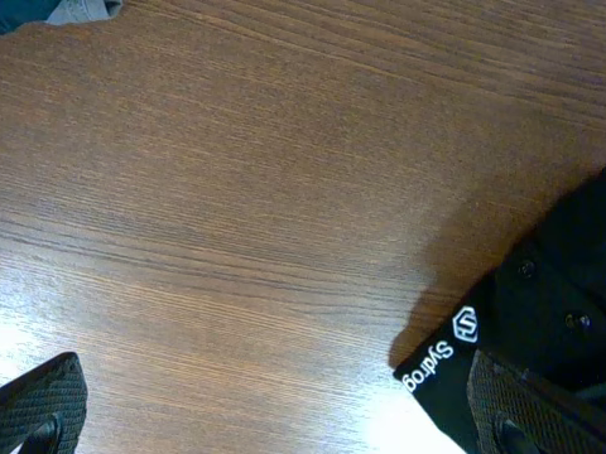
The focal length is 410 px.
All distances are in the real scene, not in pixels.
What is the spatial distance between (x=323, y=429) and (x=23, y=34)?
349mm

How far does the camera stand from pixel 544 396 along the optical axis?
0.07m

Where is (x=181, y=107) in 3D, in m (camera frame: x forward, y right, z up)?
(0.257, -0.078, 0.076)

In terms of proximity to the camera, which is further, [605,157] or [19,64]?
[605,157]

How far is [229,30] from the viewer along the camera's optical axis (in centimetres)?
24.7

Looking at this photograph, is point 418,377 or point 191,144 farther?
point 418,377

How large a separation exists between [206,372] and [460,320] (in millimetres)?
188

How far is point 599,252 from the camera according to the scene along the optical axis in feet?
0.83

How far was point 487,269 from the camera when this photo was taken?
0.981 feet

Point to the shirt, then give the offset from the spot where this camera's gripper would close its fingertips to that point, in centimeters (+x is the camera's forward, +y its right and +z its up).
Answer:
(601,284), offset (15.4, 18.2, 0.0)

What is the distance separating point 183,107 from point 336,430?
0.27m

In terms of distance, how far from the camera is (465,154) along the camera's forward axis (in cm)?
27.6

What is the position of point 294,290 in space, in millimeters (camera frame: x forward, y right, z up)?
(295, -6, -46)

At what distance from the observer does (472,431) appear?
274 millimetres

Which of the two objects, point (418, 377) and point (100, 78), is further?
point (418, 377)

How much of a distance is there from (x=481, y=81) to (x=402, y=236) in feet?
0.36

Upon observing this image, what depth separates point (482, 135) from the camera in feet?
0.90

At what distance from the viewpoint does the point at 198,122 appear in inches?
10.24
